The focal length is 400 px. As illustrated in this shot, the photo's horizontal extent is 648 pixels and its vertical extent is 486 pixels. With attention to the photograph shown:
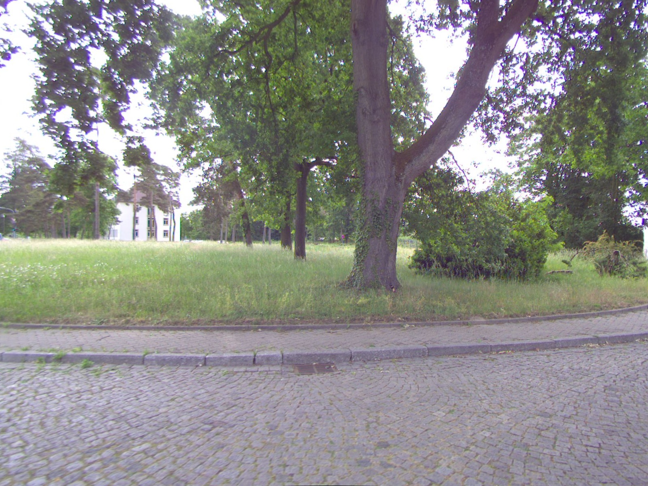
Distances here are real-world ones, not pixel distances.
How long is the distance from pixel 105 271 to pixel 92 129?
7.69 metres

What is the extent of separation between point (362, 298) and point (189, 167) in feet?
49.8

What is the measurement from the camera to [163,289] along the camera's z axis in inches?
378

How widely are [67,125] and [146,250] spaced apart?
1835cm

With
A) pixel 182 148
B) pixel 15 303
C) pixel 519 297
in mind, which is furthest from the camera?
pixel 182 148

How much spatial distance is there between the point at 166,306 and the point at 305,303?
2.64 m

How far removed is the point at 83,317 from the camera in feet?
23.7

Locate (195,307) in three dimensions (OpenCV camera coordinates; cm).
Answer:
(-247, 119, 772)

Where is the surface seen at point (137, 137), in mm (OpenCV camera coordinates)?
(-3617, -1974, 7876)

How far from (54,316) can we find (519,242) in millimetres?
14224

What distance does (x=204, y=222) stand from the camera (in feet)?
115

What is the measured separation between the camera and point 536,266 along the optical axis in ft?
52.8

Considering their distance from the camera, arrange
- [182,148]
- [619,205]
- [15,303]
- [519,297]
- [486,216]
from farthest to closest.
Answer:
1. [619,205]
2. [486,216]
3. [182,148]
4. [519,297]
5. [15,303]

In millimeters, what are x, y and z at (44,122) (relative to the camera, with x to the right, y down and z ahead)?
(-4489, -1872, 6545)

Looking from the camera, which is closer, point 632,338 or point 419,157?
point 632,338

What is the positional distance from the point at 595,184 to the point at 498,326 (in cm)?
2753

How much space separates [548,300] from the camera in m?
9.19

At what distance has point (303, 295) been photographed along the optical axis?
28.2 ft

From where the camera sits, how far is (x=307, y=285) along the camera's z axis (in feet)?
34.8

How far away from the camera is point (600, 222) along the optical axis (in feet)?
92.6

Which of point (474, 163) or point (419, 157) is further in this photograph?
point (474, 163)

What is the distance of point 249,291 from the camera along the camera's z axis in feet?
28.1

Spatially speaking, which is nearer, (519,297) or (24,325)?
(24,325)
